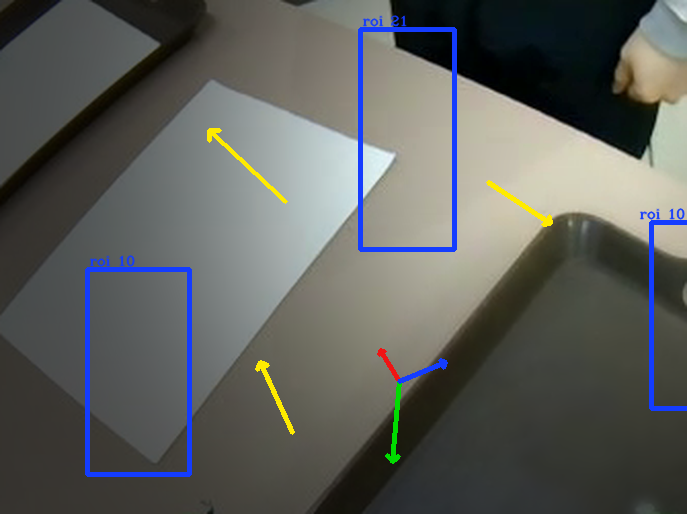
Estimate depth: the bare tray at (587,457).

0.419 meters.

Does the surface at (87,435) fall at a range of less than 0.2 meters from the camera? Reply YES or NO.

NO.

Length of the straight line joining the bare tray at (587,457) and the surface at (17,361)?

0.416 meters.

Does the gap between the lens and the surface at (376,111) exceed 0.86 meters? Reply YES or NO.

NO.

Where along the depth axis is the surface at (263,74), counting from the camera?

0.680 meters.

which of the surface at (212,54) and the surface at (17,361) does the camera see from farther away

The surface at (212,54).

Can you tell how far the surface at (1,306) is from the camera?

0.564 meters.

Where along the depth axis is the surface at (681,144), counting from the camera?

1.602 meters.

